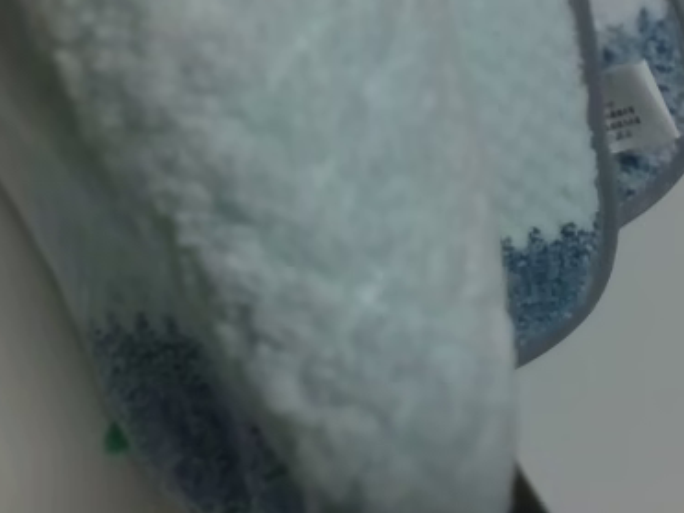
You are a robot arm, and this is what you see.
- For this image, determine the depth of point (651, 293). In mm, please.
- 295 mm.
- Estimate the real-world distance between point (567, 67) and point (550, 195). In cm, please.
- 3.1 cm.
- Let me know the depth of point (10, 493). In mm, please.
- 269 mm.
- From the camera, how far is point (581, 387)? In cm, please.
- 29.8 cm.
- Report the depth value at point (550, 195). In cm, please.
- 26.5 cm.
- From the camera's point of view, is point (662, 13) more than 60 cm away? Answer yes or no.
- No.
